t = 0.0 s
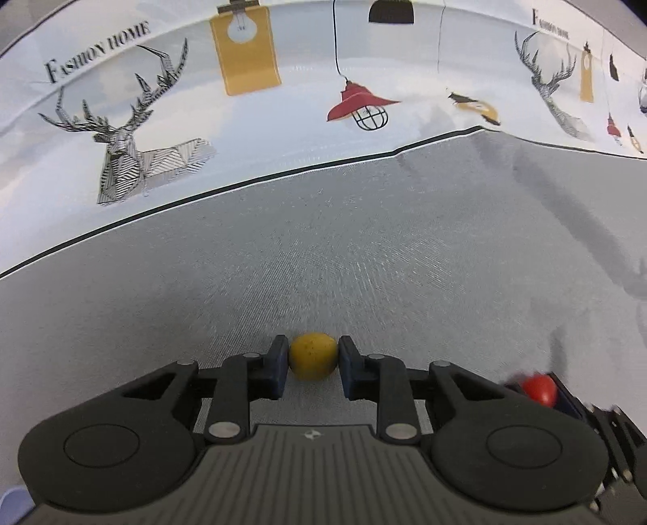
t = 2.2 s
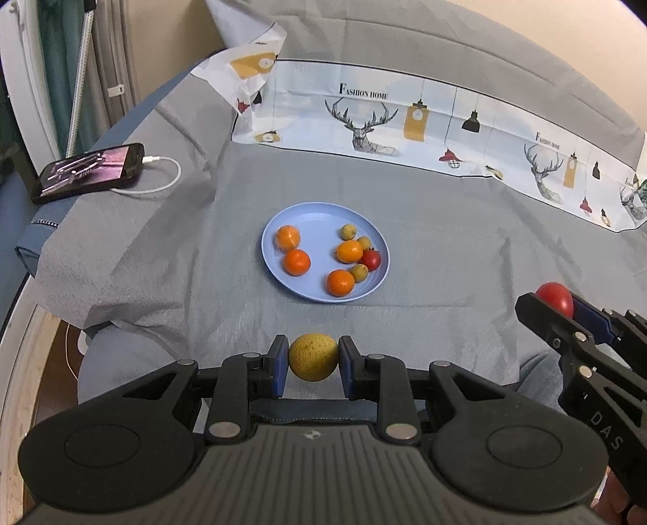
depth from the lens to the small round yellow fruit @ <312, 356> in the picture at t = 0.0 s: 12.9 centimeters.
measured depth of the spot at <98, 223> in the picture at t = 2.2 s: 25.7 centimeters.
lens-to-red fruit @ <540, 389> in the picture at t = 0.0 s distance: 14.2 centimeters.
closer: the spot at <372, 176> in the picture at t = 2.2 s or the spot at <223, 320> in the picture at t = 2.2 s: The spot at <223, 320> in the picture at t = 2.2 s.
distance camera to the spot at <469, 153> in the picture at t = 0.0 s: 23.5 centimeters.
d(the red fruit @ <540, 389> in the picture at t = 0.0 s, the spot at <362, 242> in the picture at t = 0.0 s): 16.1 centimeters.
